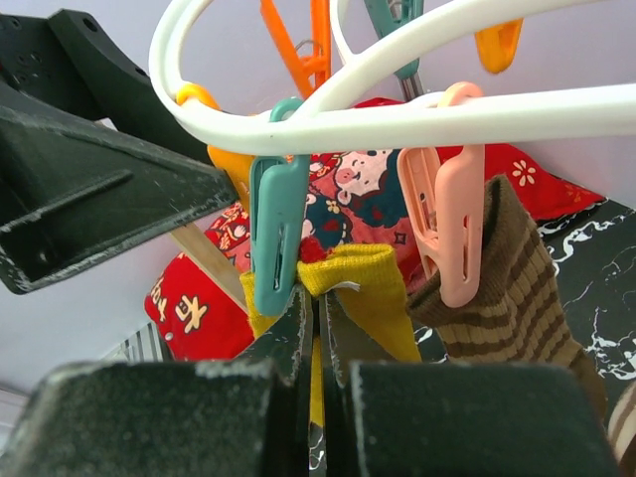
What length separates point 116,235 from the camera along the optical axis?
0.471 ft

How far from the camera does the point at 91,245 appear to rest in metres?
0.15

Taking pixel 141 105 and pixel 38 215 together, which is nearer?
pixel 38 215

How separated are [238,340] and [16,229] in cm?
41.2

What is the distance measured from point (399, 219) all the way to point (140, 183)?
0.48 meters

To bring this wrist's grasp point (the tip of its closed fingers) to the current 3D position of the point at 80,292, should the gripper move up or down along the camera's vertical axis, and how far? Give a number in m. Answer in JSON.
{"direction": "down", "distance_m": 0.074}

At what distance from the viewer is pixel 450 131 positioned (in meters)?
0.09

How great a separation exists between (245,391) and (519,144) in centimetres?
71.3

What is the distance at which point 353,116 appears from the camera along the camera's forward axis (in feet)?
0.33

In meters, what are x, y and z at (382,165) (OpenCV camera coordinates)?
(0.093, -0.119, 0.601)

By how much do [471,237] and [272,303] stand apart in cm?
7.4

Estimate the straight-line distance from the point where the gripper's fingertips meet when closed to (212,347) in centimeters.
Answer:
43.4

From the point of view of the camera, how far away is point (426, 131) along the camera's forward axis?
95mm

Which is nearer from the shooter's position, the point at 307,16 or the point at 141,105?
the point at 141,105

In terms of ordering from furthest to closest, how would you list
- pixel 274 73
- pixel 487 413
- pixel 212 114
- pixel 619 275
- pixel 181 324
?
1. pixel 274 73
2. pixel 181 324
3. pixel 619 275
4. pixel 212 114
5. pixel 487 413

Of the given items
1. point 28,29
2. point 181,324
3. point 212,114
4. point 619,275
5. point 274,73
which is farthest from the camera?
point 274,73

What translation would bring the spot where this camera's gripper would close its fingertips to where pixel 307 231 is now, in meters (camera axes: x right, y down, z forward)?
(-0.019, -0.036, 0.413)

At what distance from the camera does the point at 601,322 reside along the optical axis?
469 mm

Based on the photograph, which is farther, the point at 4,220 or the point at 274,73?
the point at 274,73

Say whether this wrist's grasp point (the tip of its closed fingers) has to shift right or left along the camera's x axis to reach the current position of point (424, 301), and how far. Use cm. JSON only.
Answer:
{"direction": "right", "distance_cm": 4.4}

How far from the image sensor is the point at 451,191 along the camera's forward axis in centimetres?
12.2

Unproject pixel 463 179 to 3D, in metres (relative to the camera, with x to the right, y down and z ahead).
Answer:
(0.044, -0.020, 0.121)

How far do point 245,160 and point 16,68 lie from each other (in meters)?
0.12

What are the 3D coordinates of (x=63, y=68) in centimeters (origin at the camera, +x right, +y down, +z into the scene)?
(-12.5, -8.4, 18.6)

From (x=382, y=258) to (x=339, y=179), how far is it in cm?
49.0

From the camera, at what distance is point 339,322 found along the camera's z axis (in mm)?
102

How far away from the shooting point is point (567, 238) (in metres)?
0.56
